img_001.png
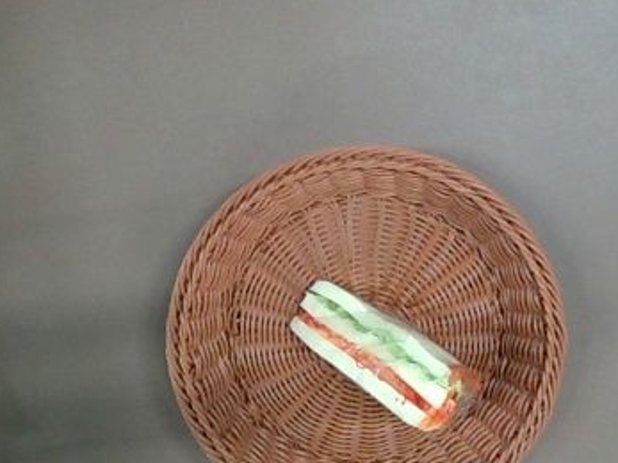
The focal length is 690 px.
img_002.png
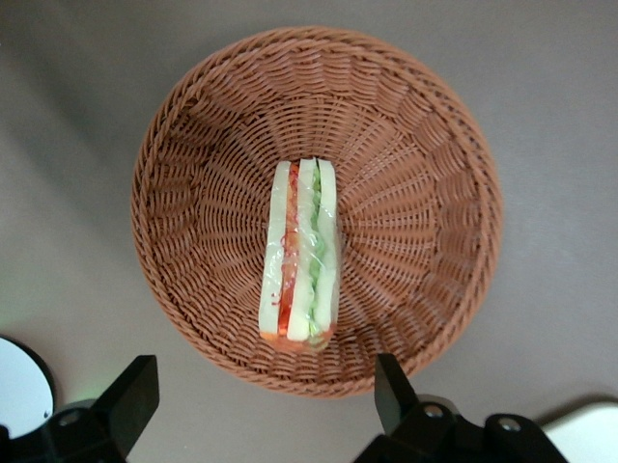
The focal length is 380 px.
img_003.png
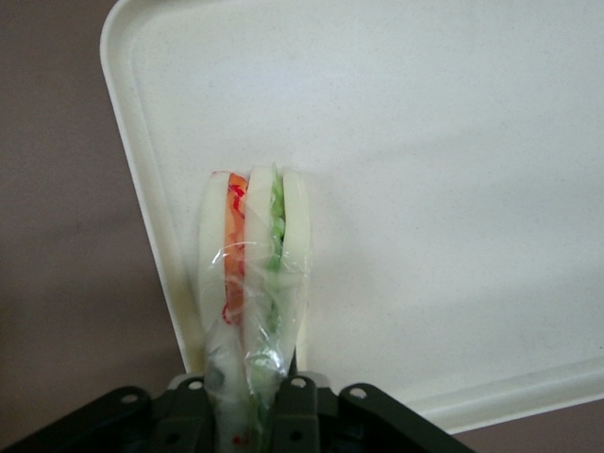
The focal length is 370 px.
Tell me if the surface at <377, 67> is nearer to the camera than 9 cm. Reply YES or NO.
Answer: NO
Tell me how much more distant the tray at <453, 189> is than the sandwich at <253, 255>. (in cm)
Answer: 5.7
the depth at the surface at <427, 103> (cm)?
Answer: 19.9
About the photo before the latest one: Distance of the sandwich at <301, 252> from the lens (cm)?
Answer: 25.2
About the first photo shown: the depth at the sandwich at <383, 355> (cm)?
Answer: 46.4
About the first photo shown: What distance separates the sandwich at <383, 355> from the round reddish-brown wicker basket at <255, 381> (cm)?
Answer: 13.9
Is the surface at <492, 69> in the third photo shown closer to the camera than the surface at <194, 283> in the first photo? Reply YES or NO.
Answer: YES
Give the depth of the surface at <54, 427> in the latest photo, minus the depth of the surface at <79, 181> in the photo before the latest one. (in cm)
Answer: -28.8
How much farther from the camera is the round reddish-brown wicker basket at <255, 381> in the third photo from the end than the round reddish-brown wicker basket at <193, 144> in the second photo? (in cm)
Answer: 24.0
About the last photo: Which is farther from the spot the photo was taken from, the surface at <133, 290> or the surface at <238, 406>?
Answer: surface at <133, 290>
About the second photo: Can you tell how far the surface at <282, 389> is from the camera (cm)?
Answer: 33.1
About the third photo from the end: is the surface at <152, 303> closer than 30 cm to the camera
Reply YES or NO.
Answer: NO
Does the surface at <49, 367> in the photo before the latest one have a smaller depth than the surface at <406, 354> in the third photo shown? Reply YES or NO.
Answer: NO
